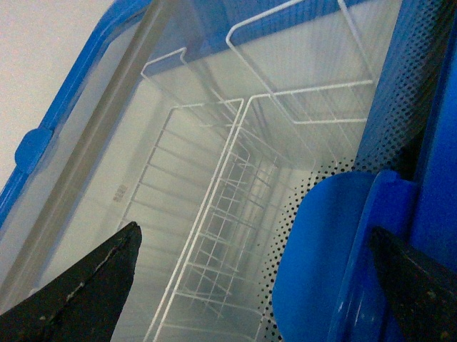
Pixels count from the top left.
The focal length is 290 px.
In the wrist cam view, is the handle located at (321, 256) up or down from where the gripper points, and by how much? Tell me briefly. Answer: Just 1.3 centimeters down.
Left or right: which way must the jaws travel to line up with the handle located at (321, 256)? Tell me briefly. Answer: Right.
